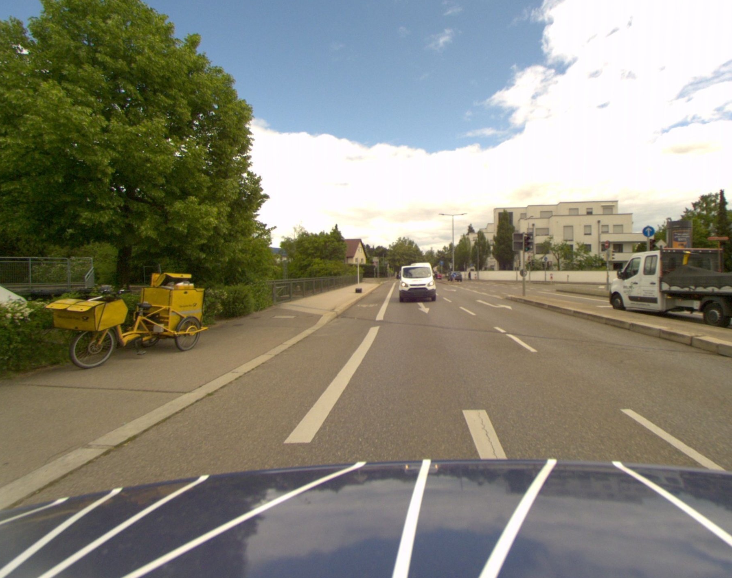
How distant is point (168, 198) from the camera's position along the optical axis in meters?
9.22

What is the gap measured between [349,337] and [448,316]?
17.3 ft

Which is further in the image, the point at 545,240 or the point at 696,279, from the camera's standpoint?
the point at 545,240

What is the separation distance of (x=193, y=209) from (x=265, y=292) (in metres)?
7.39

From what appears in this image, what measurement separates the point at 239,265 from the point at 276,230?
1.84 m

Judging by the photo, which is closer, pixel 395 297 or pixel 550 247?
pixel 395 297

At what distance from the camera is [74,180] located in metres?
7.96

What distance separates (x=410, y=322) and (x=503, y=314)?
12.5 feet

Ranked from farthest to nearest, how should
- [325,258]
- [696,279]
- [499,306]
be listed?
[325,258]
[499,306]
[696,279]

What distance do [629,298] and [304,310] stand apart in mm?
12450

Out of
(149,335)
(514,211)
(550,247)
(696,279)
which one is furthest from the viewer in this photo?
(514,211)

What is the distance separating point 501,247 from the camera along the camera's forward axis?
57033 mm

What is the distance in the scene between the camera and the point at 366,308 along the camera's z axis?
18234 millimetres

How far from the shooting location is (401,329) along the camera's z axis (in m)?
11.1

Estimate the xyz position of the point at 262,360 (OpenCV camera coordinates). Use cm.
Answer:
(-197, 140, 792)

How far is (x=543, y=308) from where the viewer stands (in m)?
13.6

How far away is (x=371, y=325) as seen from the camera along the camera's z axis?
12.5 metres

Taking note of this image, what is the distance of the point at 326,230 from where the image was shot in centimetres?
6645

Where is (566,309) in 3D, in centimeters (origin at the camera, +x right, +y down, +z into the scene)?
(732, 77, 1247)

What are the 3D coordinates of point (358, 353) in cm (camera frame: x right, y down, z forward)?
(-10, 138, 818)

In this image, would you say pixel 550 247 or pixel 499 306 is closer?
pixel 499 306

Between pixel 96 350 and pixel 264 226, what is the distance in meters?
10.1

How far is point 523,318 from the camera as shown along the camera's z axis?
12.1 m
